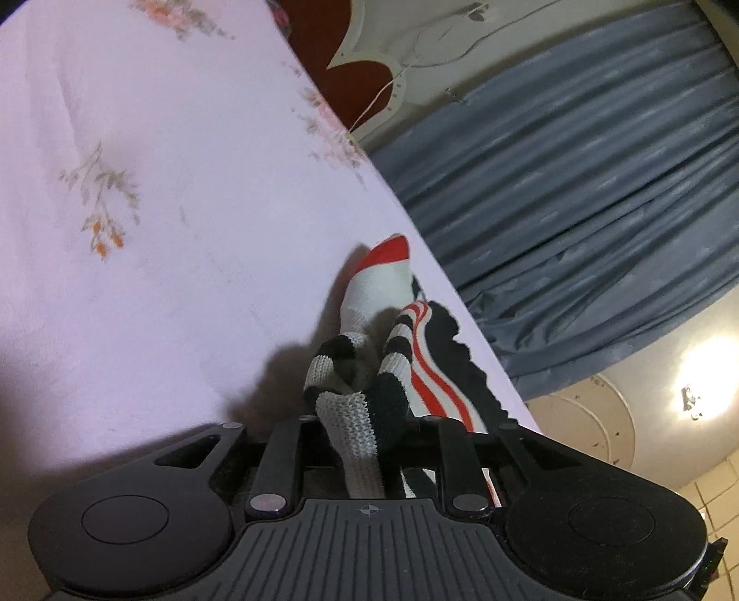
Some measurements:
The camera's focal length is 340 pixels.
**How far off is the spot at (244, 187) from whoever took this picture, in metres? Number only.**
0.157

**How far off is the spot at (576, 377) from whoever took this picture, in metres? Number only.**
1.406

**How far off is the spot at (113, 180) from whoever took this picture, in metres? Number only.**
0.089

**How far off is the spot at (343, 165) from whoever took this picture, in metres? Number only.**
0.315

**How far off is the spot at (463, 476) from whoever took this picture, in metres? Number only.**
0.069

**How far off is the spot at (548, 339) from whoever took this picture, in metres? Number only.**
1.344

